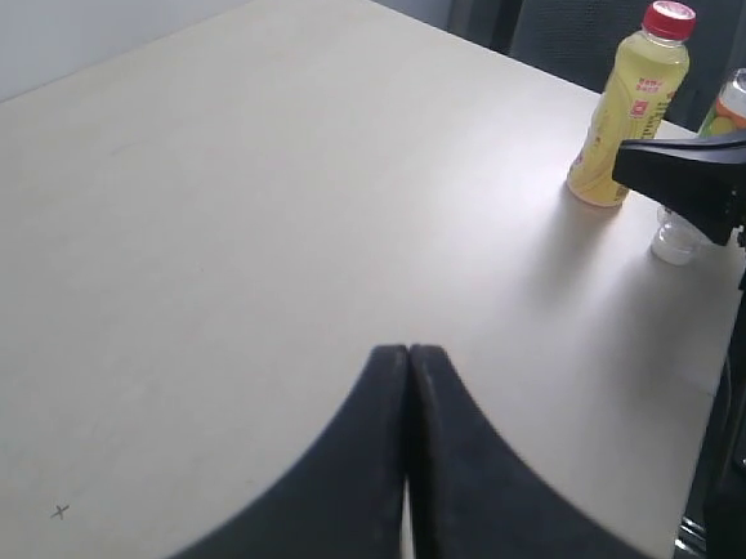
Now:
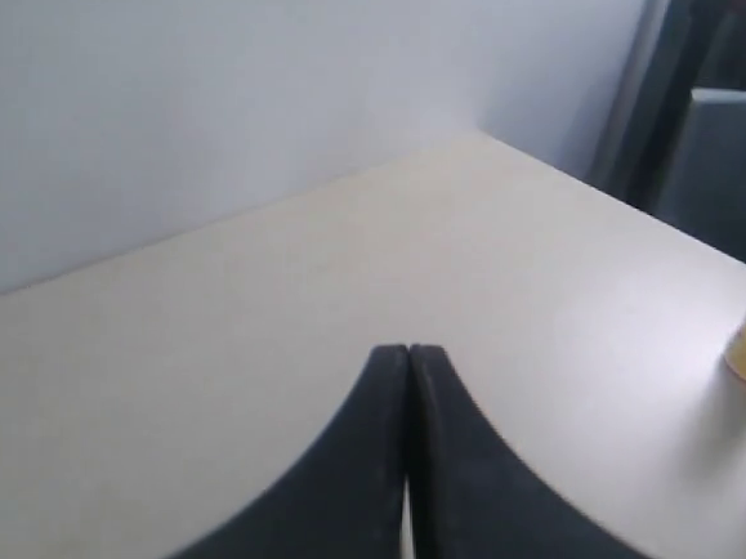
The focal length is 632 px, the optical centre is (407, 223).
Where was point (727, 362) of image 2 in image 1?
[570, 188]
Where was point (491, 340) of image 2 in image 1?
[336, 200]
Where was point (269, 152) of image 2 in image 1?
[44, 15]
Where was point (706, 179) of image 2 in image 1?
[553, 11]
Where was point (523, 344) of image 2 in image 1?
[370, 199]
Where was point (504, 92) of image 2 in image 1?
out of view
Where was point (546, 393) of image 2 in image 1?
[396, 244]
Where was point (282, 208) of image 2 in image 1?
[79, 83]
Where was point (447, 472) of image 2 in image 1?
on the gripper
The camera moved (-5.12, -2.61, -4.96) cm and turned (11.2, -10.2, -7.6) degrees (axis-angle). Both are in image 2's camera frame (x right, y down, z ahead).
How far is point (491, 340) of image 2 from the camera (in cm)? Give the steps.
Same point in image 1: (336, 200)
Lens distortion: small
Corrected for the turn = (336, 200) rotated by (-11.2, 10.2, 7.6) degrees = (444, 322)
Parallax in x = 444 − 491 = -47 px
Pixels from centre = 444 − 407 = 37 px
Depth = (focal length × move right − pixels from centre × move ahead) / parallax = (632 × (-5.12) − 37 × (-4.96)) / (-47) = (-3235.84 − (-183.52)) / (-47) = -3052.32 / (-47) = 64.9 cm
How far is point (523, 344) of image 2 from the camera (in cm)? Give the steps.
Same point in image 1: (370, 199)
Lens distortion: small
Corrected for the turn = (370, 199) rotated by (-11.2, 10.2, 7.6) degrees = (478, 326)
Parallax in x = 478 − 523 = -45 px
Pixels from centre = 478 − 407 = 71 px
Depth = (focal length × move right − pixels from centre × move ahead) / parallax = (632 × (-5.12) − 71 × (-4.96)) / (-45) = (-3235.84 − (-352.16)) / (-45) = -2883.68 / (-45) = 64.1 cm
